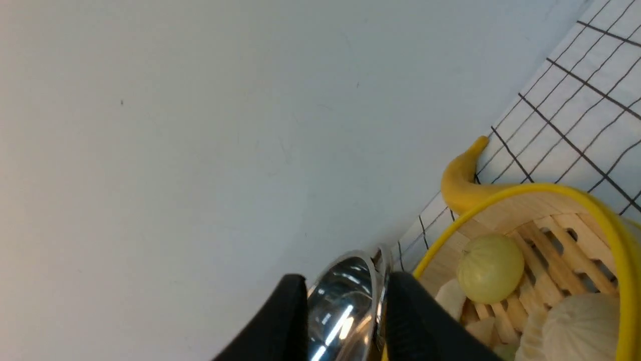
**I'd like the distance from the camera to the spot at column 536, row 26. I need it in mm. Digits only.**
511

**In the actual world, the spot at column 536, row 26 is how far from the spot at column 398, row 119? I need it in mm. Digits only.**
182

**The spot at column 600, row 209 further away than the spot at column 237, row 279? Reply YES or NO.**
NO

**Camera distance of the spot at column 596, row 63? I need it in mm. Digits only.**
433

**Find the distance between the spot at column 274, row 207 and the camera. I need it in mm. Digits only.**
616

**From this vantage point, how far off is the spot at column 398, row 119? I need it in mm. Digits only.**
562

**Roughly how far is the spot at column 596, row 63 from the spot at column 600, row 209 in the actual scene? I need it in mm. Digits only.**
238

